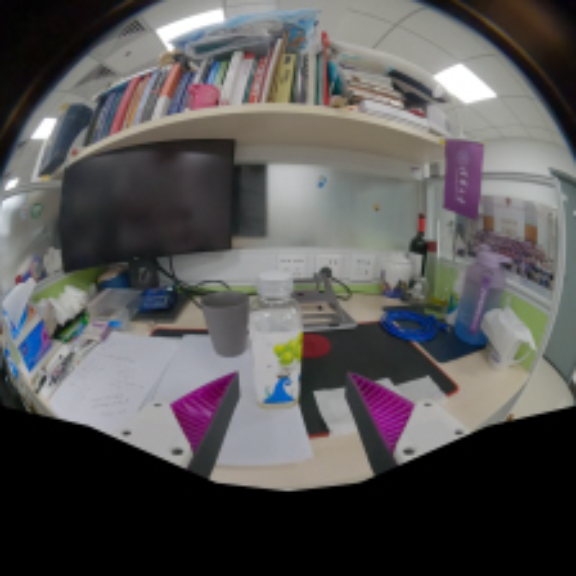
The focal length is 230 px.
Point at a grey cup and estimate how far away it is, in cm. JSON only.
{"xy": [227, 322], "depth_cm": 34.8}
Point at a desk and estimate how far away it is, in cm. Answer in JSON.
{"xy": [255, 471], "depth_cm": 17.8}
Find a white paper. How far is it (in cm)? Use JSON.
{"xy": [266, 433], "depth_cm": 23.0}
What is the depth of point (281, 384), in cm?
24.6
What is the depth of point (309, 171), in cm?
60.7
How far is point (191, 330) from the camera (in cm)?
47.1
